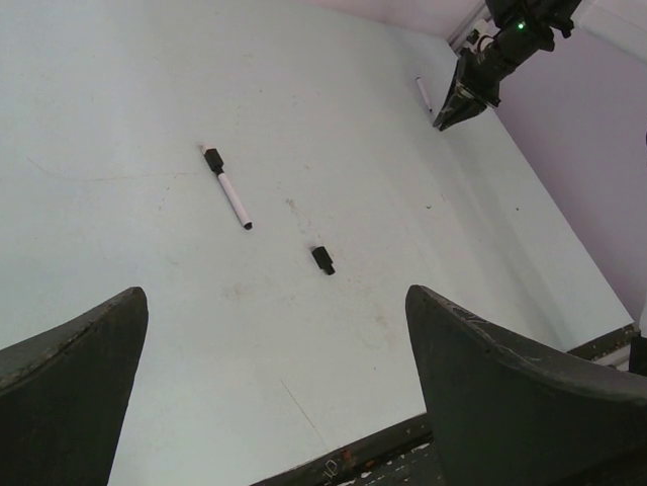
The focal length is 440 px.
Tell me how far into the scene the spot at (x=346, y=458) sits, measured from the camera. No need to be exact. About 398 mm from the camera.
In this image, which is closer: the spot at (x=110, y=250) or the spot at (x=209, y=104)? Closer: the spot at (x=110, y=250)
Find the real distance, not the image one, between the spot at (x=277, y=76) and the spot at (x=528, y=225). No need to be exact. Close to 493 mm.
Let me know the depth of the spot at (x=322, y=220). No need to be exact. 533 mm or so.
